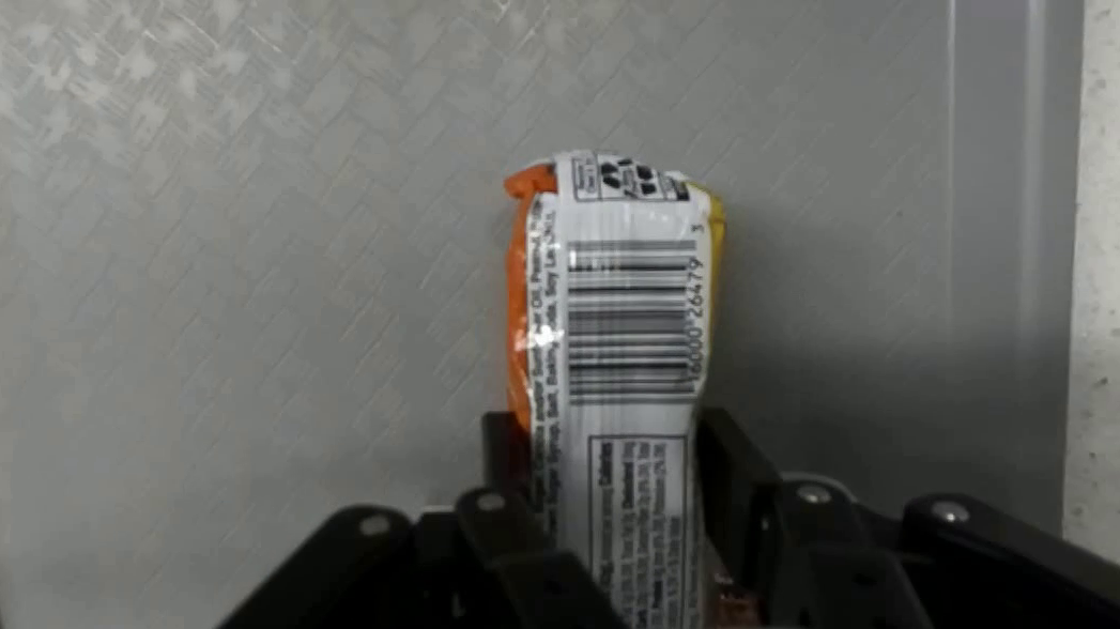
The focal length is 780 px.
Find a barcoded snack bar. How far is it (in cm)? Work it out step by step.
Pixel: (616, 242)
Edges: (508, 394), (701, 394)
Size in the image = 701 - 508 = 193 px
Real size ≈ 3.9 cm
Depth = focal length * real size / size in the image = 780 * 3.9 / 193 = 15.8 cm
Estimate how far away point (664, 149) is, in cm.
19.5
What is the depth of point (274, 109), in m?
0.195
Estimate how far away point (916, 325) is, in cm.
20.3
